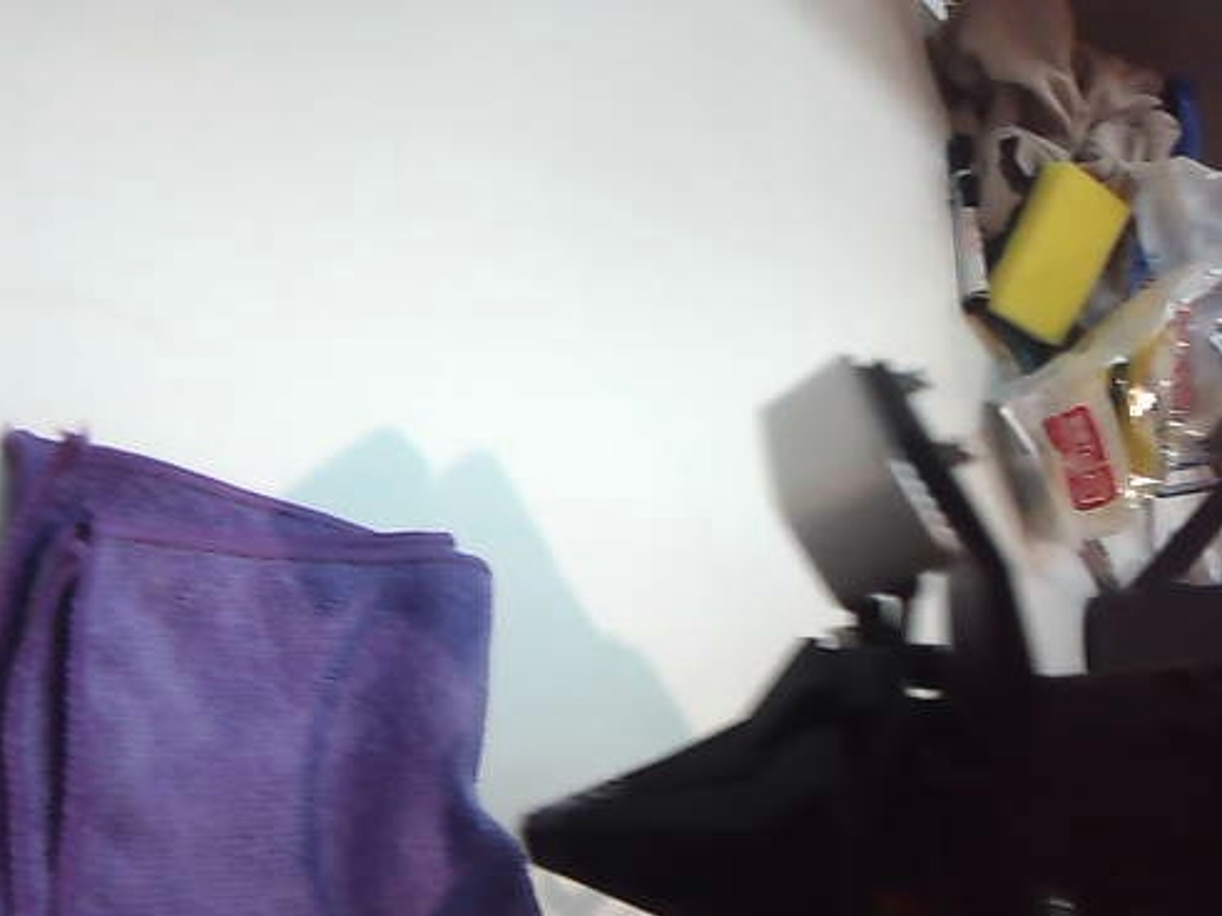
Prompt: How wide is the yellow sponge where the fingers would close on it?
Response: 7.3 centimetres

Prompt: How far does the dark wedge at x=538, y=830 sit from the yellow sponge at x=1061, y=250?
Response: 70.9 centimetres

